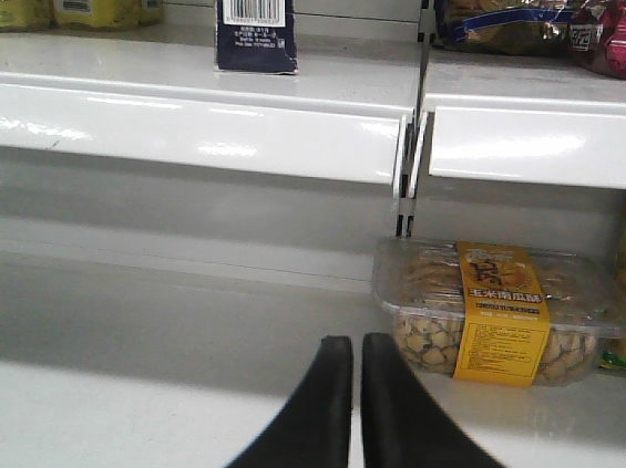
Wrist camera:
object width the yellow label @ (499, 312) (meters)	0.073
